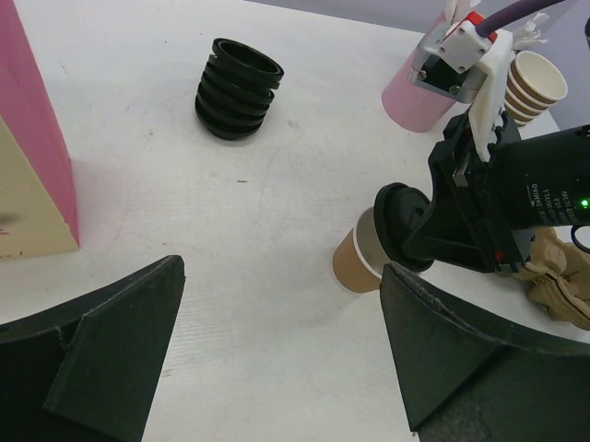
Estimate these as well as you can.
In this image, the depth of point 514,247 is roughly 22.5 centimetres.
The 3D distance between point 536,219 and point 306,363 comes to 26.2 centimetres.
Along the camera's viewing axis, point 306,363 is 38.4 centimetres out.
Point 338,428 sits 36.7 centimetres from the camera.
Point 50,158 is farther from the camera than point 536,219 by 6.1 centimetres.
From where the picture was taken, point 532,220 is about 21.5 centimetres away.
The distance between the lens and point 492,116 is 20.3 centimetres.
